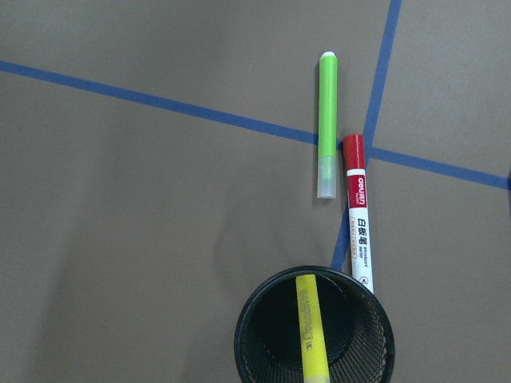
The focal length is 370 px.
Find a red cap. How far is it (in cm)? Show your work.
Location: (354, 141)
Edge pixels: (352, 134), (354, 168)
Size in pixels = sqrt((354 - 352)**2 + (168 - 134)**2) = 34 px
Physical size ~ 3.0 cm
Distance = focal length * physical size / size in pixels = 370 * 3.0 / 34 = 32.6 cm
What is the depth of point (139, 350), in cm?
31.0
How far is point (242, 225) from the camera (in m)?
0.322
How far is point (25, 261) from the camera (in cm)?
33.0
